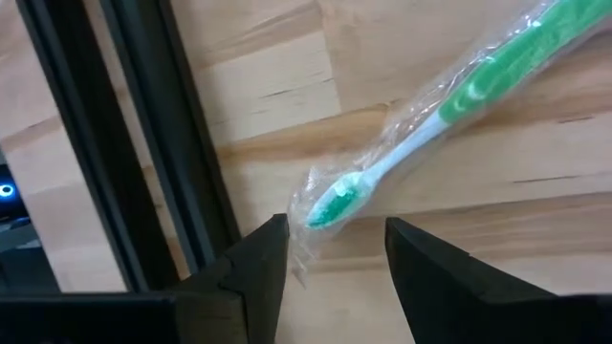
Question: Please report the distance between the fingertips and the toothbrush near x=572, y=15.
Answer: 9.4 centimeters from the fingertips.

